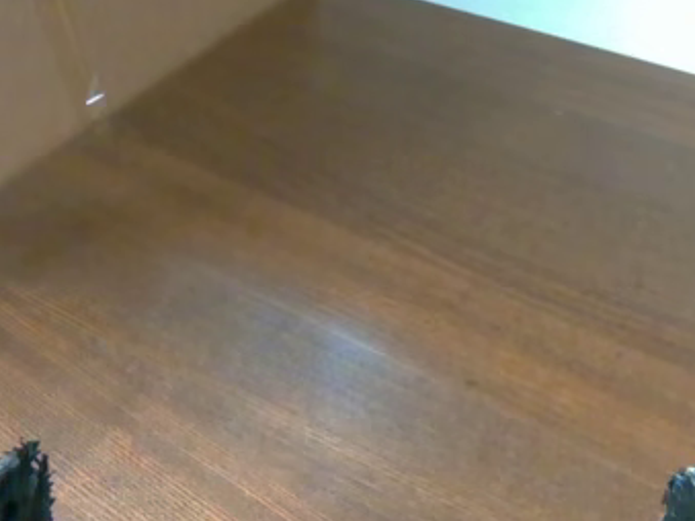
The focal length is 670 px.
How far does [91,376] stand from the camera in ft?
1.47

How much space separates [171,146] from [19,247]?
16.5 centimetres

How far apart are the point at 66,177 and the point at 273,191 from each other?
0.18 metres

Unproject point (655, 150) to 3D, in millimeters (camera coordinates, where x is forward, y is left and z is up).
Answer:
(629, -296, 106)

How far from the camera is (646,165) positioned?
614 millimetres

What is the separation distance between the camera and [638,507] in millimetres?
383

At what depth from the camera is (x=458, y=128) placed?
651 mm

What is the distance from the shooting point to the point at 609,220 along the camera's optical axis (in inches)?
22.05

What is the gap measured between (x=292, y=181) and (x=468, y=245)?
0.547 ft

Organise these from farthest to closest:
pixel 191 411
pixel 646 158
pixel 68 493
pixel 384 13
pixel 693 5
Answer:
pixel 384 13, pixel 693 5, pixel 646 158, pixel 191 411, pixel 68 493

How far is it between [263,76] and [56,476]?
1.509 ft

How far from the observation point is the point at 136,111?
2.184ft

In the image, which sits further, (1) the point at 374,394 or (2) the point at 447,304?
(2) the point at 447,304

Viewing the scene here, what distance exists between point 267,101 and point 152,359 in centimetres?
32.5

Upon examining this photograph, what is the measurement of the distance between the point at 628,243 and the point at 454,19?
0.40 metres

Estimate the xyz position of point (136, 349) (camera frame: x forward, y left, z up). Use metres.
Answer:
(0.464, 0.145, -0.062)

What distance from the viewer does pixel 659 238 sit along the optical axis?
544mm

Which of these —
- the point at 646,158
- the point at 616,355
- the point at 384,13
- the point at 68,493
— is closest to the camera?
the point at 68,493

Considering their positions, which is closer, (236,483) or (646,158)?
(236,483)

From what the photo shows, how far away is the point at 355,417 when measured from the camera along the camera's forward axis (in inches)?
16.81

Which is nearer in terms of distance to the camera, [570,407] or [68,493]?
[68,493]

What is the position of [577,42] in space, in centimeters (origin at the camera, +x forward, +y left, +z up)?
(77.9, -27.2, 25.9)

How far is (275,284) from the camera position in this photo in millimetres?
507
